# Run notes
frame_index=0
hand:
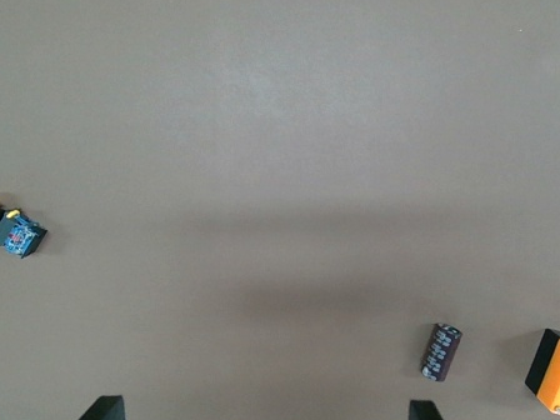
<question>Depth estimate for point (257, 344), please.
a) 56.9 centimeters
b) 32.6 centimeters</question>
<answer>a)</answer>
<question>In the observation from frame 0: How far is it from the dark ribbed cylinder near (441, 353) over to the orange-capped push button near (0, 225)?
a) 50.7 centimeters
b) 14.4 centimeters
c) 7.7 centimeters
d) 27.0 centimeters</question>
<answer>a)</answer>
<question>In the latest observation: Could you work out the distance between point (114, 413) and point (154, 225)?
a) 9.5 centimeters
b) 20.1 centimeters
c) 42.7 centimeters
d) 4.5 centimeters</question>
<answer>c)</answer>
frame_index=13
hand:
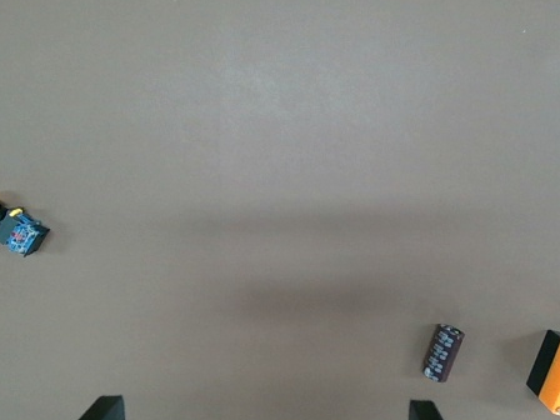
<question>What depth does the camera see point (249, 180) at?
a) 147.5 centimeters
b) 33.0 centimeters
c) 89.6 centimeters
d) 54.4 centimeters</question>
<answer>d)</answer>
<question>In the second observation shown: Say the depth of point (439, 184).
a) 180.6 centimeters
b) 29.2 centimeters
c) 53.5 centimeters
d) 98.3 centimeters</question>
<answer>c)</answer>
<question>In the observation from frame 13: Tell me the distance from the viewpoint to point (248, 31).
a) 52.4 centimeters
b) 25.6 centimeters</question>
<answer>a)</answer>
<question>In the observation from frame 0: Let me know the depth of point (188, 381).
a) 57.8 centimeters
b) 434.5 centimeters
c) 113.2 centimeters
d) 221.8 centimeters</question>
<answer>a)</answer>
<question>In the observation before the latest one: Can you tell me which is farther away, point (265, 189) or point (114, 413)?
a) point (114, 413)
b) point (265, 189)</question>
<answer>b)</answer>
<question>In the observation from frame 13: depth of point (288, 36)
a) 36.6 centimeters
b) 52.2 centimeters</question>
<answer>b)</answer>
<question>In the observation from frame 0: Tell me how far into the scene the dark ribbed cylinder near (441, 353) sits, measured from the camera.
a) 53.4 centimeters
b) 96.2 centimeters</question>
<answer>a)</answer>
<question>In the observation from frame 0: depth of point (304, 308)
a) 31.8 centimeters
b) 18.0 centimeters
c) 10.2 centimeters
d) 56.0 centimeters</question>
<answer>d)</answer>
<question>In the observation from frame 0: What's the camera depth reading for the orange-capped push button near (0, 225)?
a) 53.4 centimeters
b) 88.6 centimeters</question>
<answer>a)</answer>
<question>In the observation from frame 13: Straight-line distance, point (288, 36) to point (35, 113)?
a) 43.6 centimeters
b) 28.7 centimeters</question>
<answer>b)</answer>
